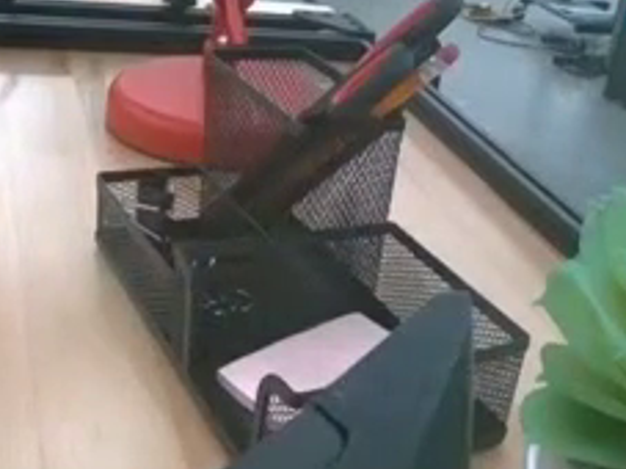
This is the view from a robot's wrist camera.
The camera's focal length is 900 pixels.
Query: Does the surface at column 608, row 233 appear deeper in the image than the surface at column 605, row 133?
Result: No
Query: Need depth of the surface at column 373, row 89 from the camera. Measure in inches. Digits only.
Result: 14.2
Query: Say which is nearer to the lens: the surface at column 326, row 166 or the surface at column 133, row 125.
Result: surface at column 326, row 166
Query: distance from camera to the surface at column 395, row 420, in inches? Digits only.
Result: 2.9
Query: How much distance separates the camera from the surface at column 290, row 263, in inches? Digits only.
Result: 15.9
